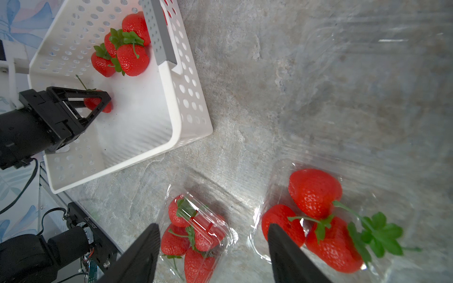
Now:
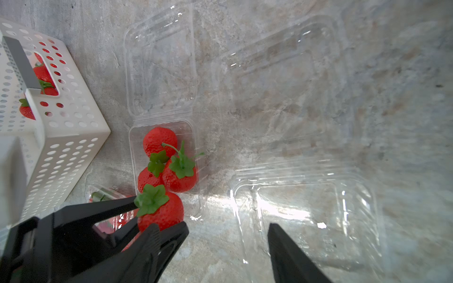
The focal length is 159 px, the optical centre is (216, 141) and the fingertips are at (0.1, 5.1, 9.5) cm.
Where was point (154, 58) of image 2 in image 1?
[331, 72]
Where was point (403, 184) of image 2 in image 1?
out of view
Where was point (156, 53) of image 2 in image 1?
[339, 67]
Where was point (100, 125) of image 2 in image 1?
[207, 122]
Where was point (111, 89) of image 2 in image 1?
[233, 82]
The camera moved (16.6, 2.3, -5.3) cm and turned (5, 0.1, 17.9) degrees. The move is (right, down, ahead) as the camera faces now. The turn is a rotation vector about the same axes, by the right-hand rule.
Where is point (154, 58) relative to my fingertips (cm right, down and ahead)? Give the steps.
Match in image 1: (331, 72)
Lens distortion: small
Without the rotation = (331, 72) rotated by (-5, -0.1, -17.9) degrees = (302, 58)
Parallax in x = 302 - 154 = 148 px
Pixels from centre = 302 - 216 = 86 px
Depth = (focal length * move right - pixels from centre * move ahead) / parallax = (159 * 16.6 - 86 * (-5.3)) / 148 = (2639.4 - (-455.8)) / 148 = 3095.2 / 148 = 20.9 cm
Right of the camera: about -8.2 cm
Down from the camera: about -10.1 cm
From the fingertips = (right, down, depth) - fingertips = (-8.2, -10.1, 20.9) - (0.1, 5.1, 9.5) = (-8.3, -15.2, 11.4) cm
Would the fingertips close on that exact spot? no
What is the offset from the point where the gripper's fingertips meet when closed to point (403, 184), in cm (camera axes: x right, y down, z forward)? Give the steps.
Match in image 1: out of view, so can't triangulate
Depth: about 12.0 cm
Right of the camera: about 14.2 cm
Down from the camera: about 3.0 cm
From the fingertips = (right, down, depth) - fingertips = (14.2, 3.0, 12.0) - (0.1, 5.1, 9.5) = (14.1, -2.1, 2.5) cm
Would the fingertips close on that exact spot? no
